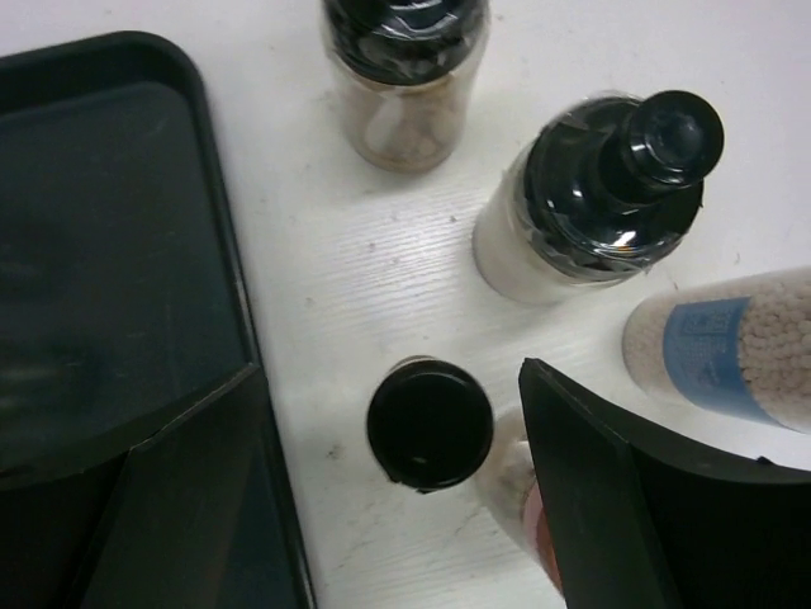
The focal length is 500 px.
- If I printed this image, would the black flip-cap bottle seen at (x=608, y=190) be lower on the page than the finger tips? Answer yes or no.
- No
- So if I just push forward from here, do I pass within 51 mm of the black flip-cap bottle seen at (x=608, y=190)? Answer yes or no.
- No
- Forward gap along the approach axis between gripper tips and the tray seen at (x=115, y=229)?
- 123 mm
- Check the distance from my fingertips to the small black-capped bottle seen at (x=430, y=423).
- 19 mm
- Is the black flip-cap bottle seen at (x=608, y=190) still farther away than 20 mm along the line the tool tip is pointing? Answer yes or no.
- Yes
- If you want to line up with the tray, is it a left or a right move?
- Left
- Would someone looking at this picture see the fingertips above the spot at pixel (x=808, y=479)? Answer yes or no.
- Yes
